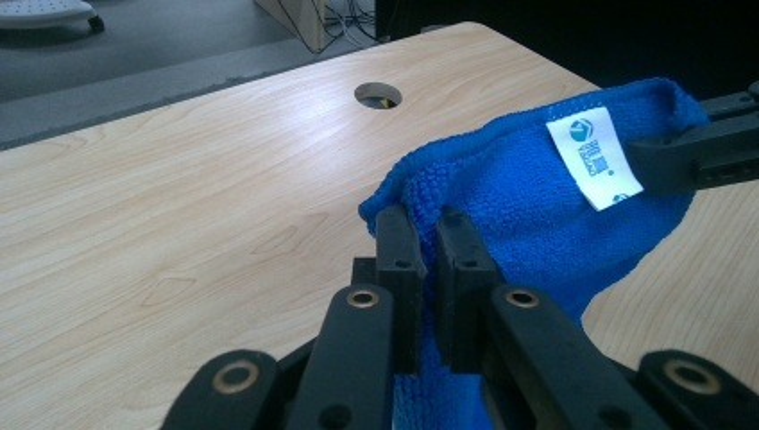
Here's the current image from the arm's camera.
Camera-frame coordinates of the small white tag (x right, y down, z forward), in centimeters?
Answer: (7.1, -2.8, 13.4)
